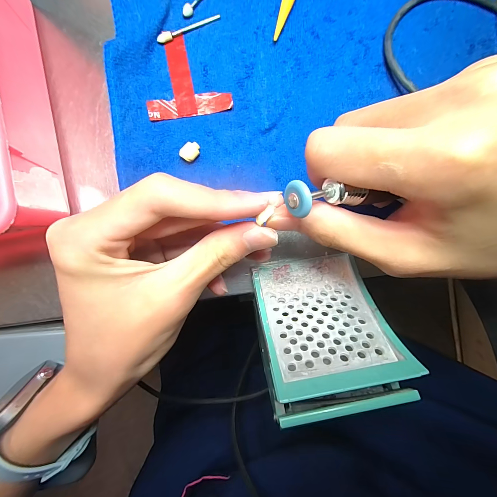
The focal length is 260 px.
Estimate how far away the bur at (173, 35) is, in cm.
17.8
